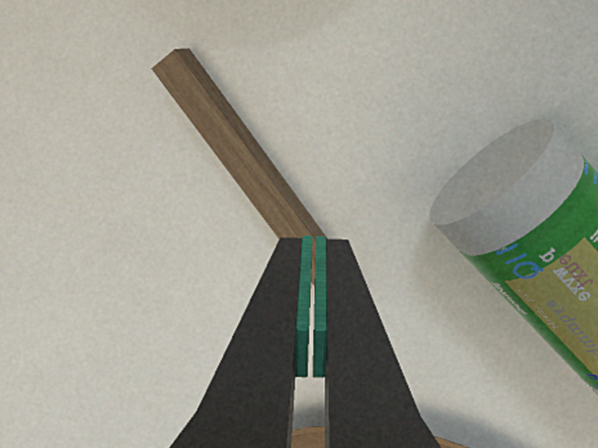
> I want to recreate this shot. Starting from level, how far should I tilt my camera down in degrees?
about 66°
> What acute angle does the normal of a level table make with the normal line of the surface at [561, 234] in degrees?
about 10°
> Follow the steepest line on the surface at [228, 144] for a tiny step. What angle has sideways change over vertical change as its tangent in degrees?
about 90°
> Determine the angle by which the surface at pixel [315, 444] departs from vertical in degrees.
about 69°
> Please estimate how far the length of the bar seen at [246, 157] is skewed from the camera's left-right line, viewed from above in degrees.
about 54°
